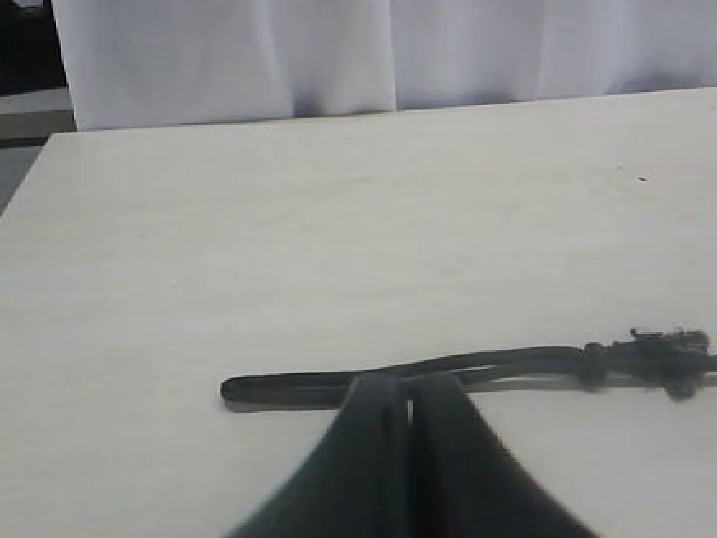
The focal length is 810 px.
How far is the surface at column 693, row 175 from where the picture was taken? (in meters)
approximately 0.569 meters
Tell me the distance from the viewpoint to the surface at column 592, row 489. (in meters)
approximately 0.345 meters
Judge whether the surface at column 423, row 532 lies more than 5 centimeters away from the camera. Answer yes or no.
yes
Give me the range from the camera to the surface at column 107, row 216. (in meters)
approximately 0.575 meters
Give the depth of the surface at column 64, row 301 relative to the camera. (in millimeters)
approximately 492 millimeters
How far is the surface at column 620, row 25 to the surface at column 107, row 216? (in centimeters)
approximately 43.8 centimeters
